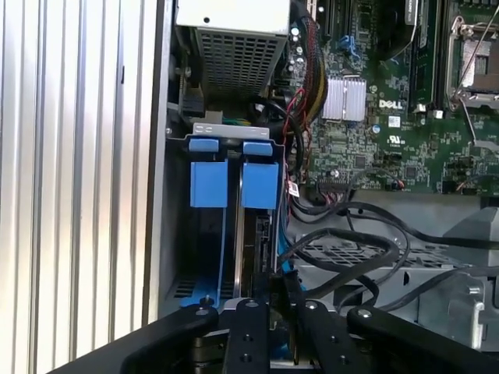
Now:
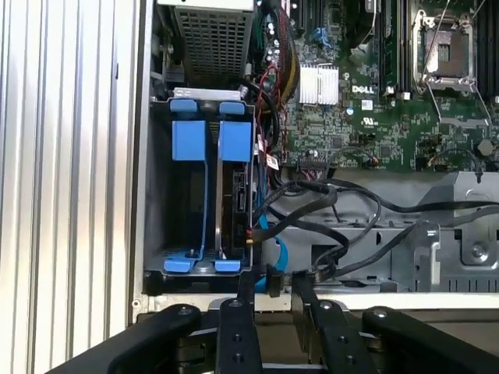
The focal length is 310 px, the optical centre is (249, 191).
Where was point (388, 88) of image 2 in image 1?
[419, 105]
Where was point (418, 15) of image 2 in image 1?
[455, 22]
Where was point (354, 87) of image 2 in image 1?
[381, 102]
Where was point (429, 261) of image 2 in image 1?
[471, 320]
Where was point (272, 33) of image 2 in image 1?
[295, 39]
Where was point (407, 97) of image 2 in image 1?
[439, 116]
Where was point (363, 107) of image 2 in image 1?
[390, 124]
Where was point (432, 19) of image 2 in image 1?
[471, 27]
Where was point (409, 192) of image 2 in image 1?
[433, 214]
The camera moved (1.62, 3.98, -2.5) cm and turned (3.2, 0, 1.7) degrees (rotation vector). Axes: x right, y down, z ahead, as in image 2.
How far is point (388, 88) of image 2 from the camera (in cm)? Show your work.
Same point in image 1: (419, 105)
Lens distortion: small
Without the rotation = (419, 105) rotated by (-3.2, 0, -1.7) degrees = (414, 118)
Shift in y = 118 − 88 = 30 px
Pixels from centre = 118 − 191 = -73 px
Depth = (focal length × move down − pixels from centre × move ahead) ÷ shift = (310 × 3.98 − (-73) × (-2.5)) ÷ 30 = (1233.8 − 182.5) ÷ 30 = 1051.3 ÷ 30 = 35.0 cm
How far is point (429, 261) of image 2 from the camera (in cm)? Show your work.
Same point in image 1: (471, 320)
Lens distortion: small
Without the rotation = (471, 320) rotated by (-3.2, 0, -1.7) degrees = (481, 334)
Shift in y = 334 − 261 = 73 px
Pixels from centre = 334 − 191 = 143 px
Depth = (focal length × move down − pixels from centre × move ahead) ÷ shift = (310 × 3.98 − 143 × (-2.5)) ÷ 73 = (1233.8 − (-357.5)) ÷ 73 = 1591.3 ÷ 73 = 21.8 cm
